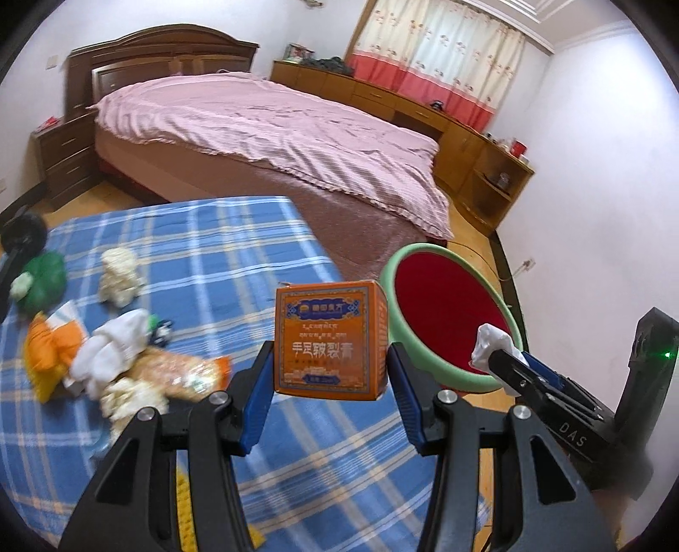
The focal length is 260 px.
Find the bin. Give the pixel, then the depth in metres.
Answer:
[446,323], 0.482 metres

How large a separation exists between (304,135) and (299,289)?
99.4cm

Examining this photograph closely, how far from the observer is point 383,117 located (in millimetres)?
2520

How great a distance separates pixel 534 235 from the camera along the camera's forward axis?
142.3 cm

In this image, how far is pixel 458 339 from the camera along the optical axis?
462 millimetres

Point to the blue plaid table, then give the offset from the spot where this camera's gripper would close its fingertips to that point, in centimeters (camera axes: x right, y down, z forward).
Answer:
(212, 238), offset (-16.4, -9.1, 18.5)

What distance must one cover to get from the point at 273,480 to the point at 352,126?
153.0cm

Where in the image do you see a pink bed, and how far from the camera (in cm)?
(263,136), 80.3 cm

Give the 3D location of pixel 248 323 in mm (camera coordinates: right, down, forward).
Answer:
(-89, 43, 250)

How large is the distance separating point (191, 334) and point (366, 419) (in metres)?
0.184

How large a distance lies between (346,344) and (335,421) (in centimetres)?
15.0

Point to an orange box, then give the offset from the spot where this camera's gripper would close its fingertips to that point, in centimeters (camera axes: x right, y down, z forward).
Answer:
[329,340], offset (-0.3, -1.2, -3.2)

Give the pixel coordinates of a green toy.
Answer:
(43, 280)

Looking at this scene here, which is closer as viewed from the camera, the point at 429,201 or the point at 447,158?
the point at 429,201

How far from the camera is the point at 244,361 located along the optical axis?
22.1 cm

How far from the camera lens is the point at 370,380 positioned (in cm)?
9.2

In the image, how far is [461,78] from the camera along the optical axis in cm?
211.7

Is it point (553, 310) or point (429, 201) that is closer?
point (429, 201)

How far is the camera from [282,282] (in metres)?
0.302

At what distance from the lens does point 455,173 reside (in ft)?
8.045

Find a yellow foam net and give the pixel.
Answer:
(183, 510)

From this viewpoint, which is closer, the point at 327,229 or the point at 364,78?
the point at 327,229

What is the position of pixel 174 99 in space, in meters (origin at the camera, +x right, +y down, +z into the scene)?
(-0.950, -1.061, 1.026)
